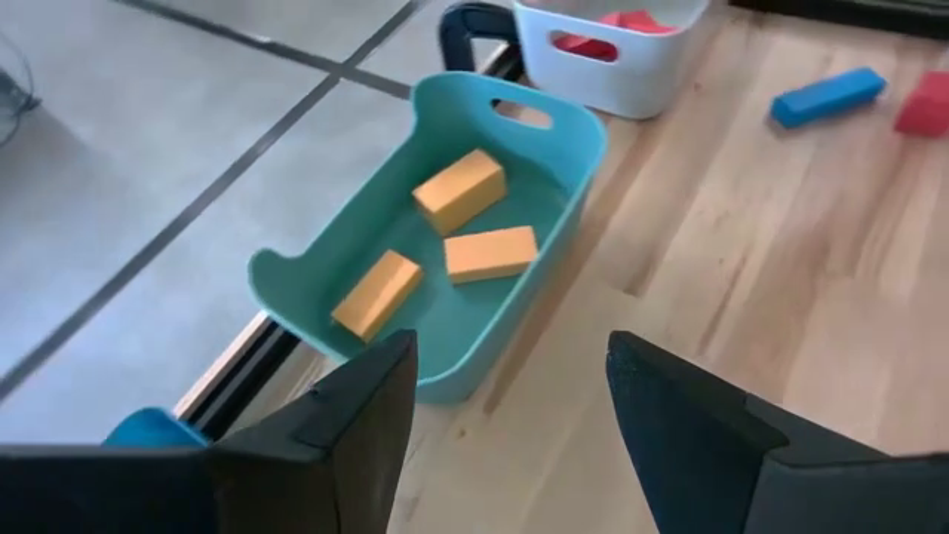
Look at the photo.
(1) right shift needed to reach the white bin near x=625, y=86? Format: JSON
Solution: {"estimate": true}
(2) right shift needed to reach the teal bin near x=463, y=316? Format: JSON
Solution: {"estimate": false}
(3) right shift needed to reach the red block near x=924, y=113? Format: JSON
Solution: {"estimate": true}
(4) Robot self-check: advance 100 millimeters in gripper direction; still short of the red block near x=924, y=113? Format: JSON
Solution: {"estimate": true}
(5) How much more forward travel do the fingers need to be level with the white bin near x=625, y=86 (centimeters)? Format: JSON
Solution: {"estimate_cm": 29.5}
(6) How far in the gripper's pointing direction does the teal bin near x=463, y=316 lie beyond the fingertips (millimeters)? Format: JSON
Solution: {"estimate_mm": 189}
